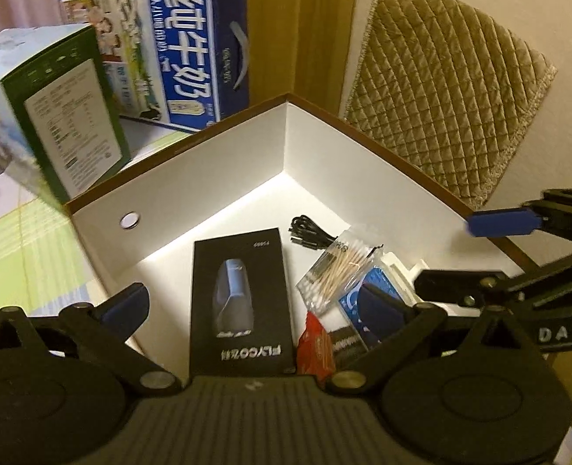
(1) Taking the spot at pixel (91,50) as the closer one, how much farther is the spot at pixel (8,237)? Use centimeters.
Solution: 4.9
(2) Taking the white box at (218,157) as the closer one, how much farther is the spot at pixel (442,160)? Use centimeters.
Solution: 33.9
(3) Taking the spot at pixel (123,402) as the closer one, how much farther is the spot at pixel (281,130)? Use centimeters.
Solution: 29.4
(4) the depth at the spot at pixel (244,148)? Use centimeters.
Solution: 32.0
(5) the depth at the spot at pixel (3,156)? Use centimeters.
Solution: 31.1
(6) How far is the spot at pixel (244,148) located from the white box at (218,157)? Use centimeters.
Solution: 3.2
